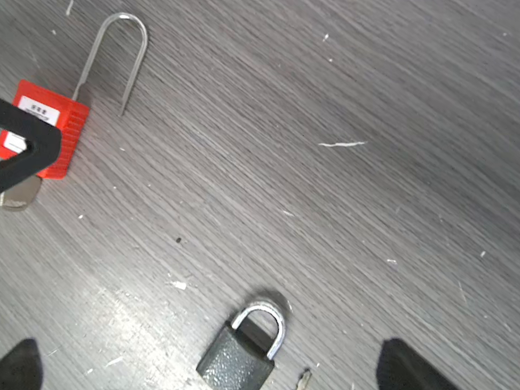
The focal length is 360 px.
### In the displayed image, does the red padlock at (x=45, y=104) lie down or up relative to the black padlock at (x=237, y=365)?
Up.

### Identify the direction, left or right, in which the red padlock at (x=45, y=104) must move to be horizontally centred in the picture.
Right.

### Moving the red padlock at (x=45, y=104) horizontally to reach the black padlock at (x=237, y=365): right or left?
Right.

